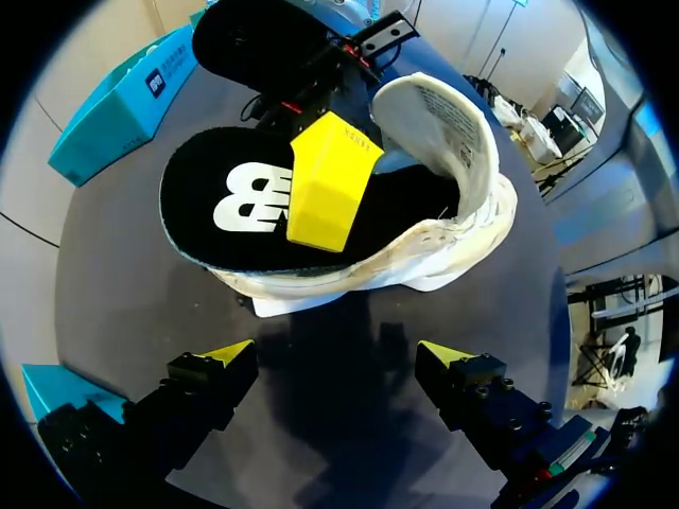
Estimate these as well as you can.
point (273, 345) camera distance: 18.3 centimeters
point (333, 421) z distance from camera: 16.6 centimeters
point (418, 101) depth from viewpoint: 7.2 centimeters
